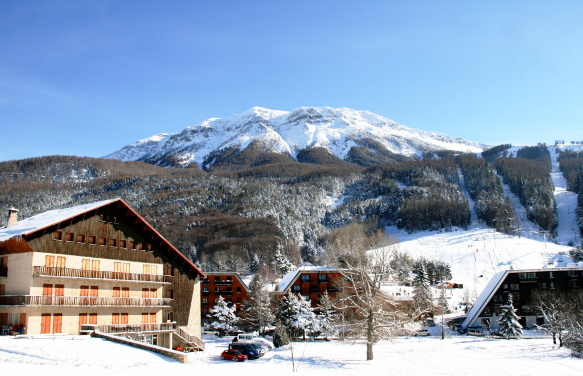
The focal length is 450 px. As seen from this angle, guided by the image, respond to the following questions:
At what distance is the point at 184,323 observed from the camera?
4909cm

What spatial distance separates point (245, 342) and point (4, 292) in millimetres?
21566

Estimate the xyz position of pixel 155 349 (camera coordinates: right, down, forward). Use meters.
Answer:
(-9.73, 11.58, 32.25)

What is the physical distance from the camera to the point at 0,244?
38500 mm

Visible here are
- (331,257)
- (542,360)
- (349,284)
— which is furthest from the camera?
(349,284)

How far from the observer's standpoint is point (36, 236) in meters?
37.0

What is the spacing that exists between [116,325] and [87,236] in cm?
869

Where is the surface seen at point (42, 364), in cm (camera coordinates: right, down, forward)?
(-1417, 1007, 2561)

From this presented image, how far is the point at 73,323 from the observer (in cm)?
3809

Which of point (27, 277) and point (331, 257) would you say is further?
point (331, 257)

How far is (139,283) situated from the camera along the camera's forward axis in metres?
44.8

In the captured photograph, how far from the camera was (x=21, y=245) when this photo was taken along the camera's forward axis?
121 feet

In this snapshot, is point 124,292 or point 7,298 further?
point 124,292

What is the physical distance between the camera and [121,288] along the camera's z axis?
4325 centimetres

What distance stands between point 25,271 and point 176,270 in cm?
1623

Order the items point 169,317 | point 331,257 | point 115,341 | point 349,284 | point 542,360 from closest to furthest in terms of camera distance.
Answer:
point 115,341 → point 542,360 → point 169,317 → point 331,257 → point 349,284

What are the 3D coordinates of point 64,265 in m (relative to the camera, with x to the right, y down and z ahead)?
(-19.56, 6.66, 38.72)

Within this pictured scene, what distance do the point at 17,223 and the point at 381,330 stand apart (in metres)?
35.6

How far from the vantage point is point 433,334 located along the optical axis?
239ft

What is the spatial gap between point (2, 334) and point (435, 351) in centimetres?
4093

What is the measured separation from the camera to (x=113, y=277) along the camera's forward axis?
41.7 m

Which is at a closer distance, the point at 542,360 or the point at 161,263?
the point at 542,360

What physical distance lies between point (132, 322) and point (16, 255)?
12068 mm
